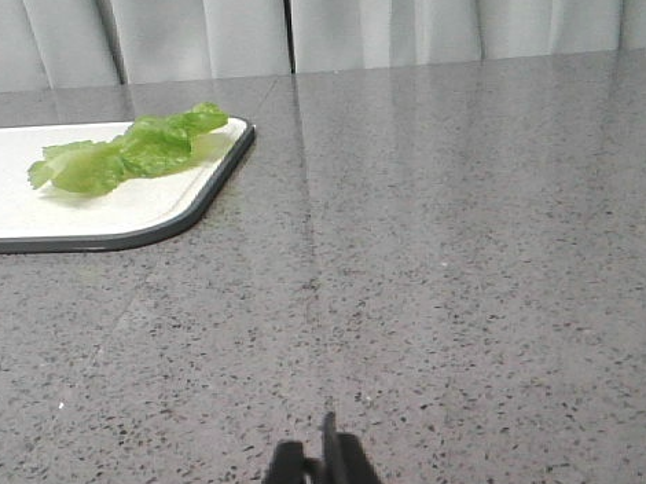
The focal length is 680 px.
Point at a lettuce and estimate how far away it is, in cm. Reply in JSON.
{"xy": [156, 146], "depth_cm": 46.2}
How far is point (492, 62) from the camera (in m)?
0.69
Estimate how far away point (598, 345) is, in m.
0.26
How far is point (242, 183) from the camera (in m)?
0.45
